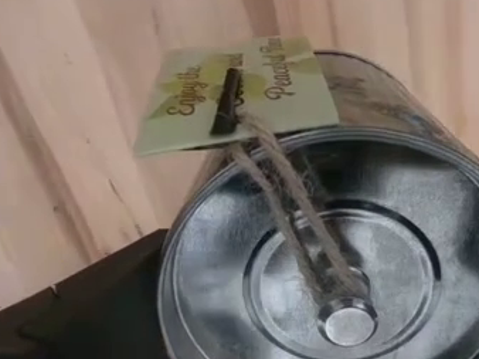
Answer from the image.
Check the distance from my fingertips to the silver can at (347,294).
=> 2.0 cm
